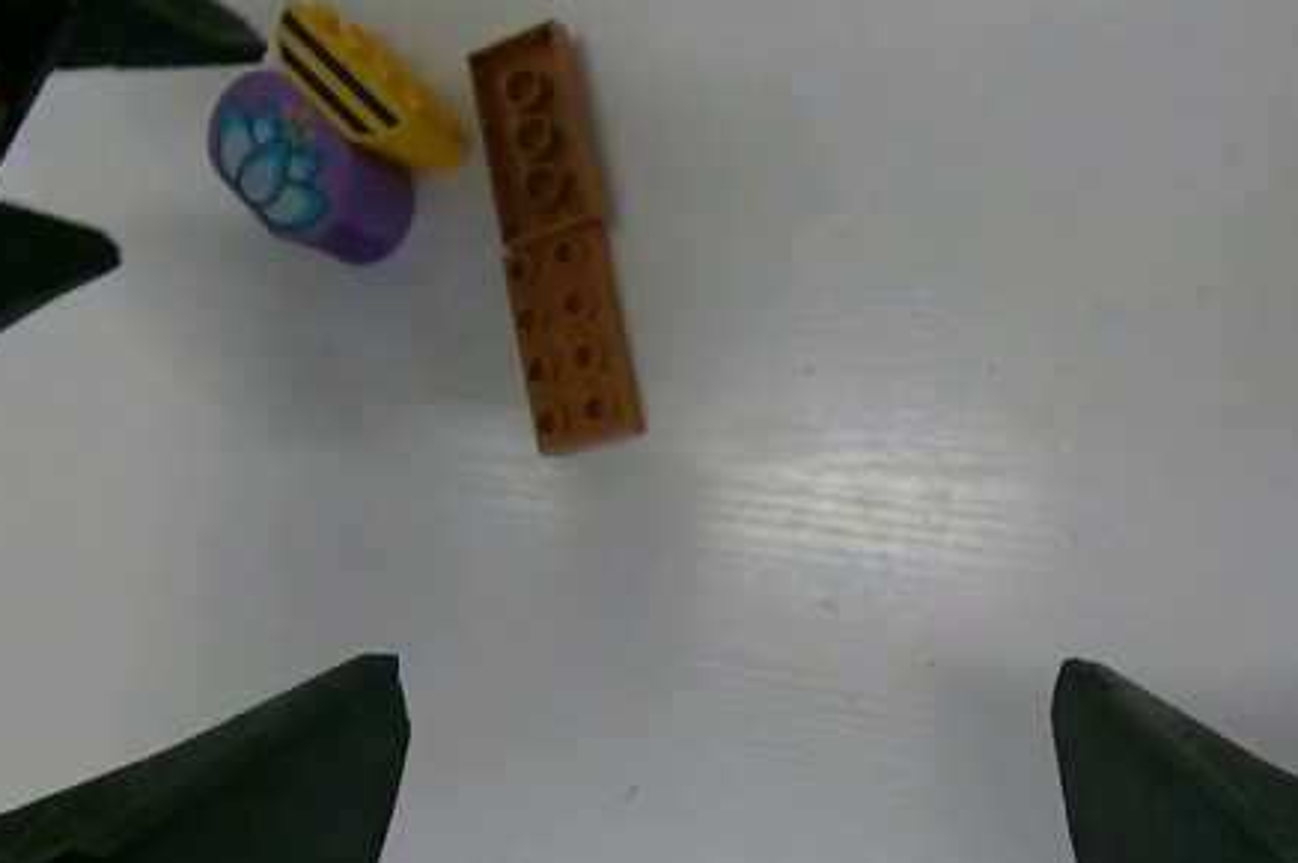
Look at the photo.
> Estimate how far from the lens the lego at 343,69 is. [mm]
350
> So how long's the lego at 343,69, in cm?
6.6
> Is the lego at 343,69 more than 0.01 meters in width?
Yes.
